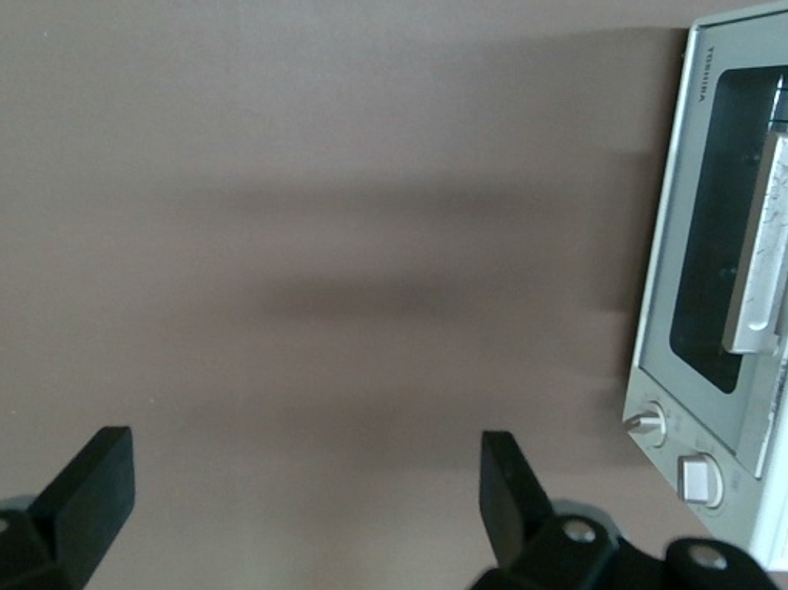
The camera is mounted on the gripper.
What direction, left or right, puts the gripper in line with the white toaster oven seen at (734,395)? Right
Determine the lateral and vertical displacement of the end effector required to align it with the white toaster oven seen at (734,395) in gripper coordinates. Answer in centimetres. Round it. Right: 27 cm, then down: 9 cm
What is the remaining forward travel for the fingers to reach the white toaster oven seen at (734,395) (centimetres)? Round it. 24 cm
